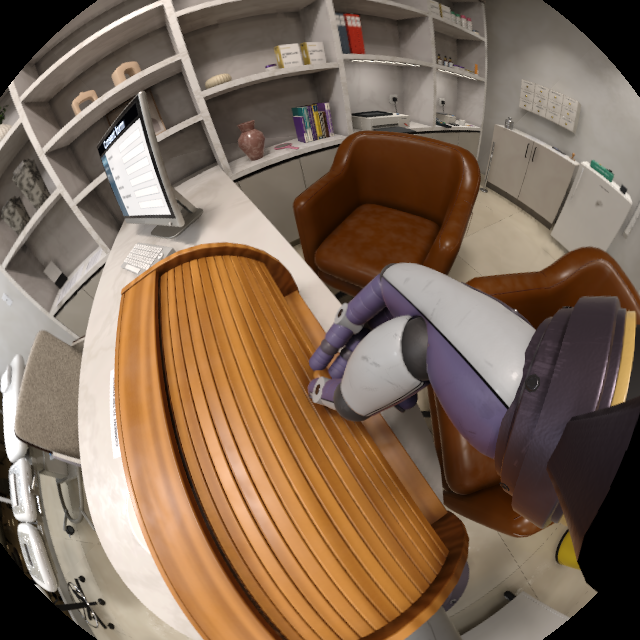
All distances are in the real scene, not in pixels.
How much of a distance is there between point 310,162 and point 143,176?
0.998m

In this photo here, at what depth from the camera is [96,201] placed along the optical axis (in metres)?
0.795

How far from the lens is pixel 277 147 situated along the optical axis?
1.138 m

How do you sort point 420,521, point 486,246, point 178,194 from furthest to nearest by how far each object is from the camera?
point 486,246 → point 178,194 → point 420,521

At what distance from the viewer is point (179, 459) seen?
12.2 centimetres

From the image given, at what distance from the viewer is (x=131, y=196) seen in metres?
0.524

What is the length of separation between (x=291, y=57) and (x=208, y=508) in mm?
1594

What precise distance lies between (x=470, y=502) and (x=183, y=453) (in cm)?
63.8

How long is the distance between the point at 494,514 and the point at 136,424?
625mm

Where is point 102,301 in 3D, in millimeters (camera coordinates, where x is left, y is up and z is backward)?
(739, 63, -554)

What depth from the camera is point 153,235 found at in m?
0.686

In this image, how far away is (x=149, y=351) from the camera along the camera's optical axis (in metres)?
0.170

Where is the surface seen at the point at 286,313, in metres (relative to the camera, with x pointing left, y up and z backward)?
(0.036, 0.007, -0.252)

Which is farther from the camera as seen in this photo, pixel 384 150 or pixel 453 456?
pixel 384 150

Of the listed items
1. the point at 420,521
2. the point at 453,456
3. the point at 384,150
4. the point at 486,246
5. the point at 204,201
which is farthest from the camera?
the point at 486,246

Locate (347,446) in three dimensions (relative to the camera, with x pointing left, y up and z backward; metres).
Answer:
(-0.021, -0.095, -0.158)

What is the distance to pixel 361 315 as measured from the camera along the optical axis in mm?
154

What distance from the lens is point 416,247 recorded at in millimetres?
836

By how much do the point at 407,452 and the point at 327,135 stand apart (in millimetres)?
1580

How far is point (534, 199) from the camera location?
1381 mm

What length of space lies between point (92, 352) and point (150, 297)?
0.521m

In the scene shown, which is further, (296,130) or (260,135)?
(296,130)
